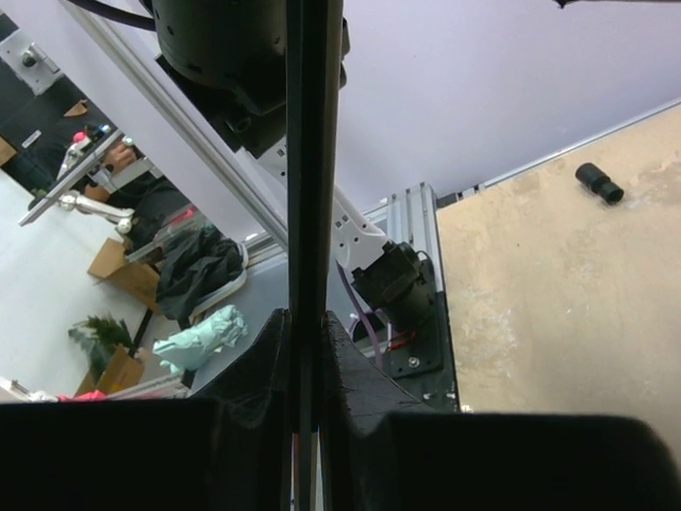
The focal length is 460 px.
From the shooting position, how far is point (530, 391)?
511 mm

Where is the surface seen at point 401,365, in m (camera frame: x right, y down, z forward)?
(0.080, 0.146, 0.618)

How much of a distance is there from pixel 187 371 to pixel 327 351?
834 millimetres

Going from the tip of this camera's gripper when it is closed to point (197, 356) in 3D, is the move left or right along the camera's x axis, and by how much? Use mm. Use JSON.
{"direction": "left", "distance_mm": 257}

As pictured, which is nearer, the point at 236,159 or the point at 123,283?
the point at 236,159

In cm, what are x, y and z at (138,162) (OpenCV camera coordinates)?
(-51.2, -23.6, 114.3)

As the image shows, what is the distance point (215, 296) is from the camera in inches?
36.88

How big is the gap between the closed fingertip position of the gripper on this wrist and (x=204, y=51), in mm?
120

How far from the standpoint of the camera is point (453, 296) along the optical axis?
0.666 m

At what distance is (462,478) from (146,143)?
108.4cm

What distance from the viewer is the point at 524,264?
634mm

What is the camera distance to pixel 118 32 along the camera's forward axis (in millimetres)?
698

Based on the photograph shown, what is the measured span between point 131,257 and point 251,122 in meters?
1.644

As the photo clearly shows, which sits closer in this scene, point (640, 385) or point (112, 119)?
point (640, 385)

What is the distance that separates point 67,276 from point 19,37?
1.962 m

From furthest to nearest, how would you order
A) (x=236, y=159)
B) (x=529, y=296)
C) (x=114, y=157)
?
(x=114, y=157)
(x=236, y=159)
(x=529, y=296)

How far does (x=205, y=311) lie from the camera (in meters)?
0.946

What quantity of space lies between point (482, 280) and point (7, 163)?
2810 millimetres

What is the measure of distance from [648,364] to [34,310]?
269.7 cm

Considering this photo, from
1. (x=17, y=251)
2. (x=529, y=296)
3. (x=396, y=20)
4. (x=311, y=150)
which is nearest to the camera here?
(x=311, y=150)

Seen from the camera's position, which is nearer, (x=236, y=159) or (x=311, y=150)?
(x=311, y=150)

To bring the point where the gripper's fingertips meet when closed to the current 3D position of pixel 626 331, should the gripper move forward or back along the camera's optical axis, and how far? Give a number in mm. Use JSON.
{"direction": "forward", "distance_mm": 351}

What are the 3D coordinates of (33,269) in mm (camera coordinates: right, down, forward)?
(-1691, 79, 2427)

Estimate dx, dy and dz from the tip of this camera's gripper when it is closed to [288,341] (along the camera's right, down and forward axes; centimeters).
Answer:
(-0.2, -0.7, -3.6)

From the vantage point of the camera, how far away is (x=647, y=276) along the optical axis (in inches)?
20.75

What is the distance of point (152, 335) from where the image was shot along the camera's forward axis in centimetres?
268.8

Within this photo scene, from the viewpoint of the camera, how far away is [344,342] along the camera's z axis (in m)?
0.111
